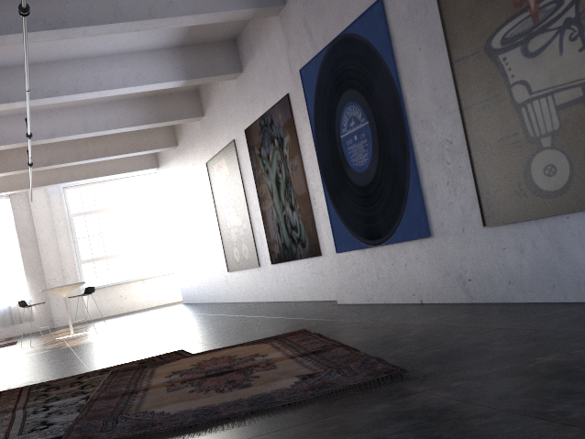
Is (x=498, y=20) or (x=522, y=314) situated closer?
(x=522, y=314)

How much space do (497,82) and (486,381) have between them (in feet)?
9.59

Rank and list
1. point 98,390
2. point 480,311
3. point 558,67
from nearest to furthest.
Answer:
1. point 558,67
2. point 98,390
3. point 480,311

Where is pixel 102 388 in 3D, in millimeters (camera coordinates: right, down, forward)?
(-1306, 1159, 5519)

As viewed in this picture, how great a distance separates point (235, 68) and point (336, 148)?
400 cm

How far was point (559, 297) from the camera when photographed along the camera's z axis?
5448mm

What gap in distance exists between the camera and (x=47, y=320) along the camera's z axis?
21.8 metres

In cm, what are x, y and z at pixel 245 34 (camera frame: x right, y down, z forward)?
(-68, -264, 1169)

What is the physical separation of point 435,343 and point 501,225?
1584mm

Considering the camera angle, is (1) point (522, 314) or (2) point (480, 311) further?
(2) point (480, 311)

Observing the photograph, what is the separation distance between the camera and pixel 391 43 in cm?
707

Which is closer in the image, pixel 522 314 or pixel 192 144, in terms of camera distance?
pixel 522 314

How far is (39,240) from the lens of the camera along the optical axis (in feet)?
71.6

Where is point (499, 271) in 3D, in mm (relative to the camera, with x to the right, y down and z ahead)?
(1547, 392, 6091)

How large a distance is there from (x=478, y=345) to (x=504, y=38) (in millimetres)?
2271

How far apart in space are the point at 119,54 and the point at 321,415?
9.26 meters

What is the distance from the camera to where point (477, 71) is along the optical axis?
5.89 metres

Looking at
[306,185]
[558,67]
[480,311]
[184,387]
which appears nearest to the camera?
[184,387]

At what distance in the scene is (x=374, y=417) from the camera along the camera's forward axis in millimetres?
3073

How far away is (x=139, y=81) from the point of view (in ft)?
38.2

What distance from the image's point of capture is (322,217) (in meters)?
9.42

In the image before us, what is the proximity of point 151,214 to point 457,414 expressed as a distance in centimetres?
2089

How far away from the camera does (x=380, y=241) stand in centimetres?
797
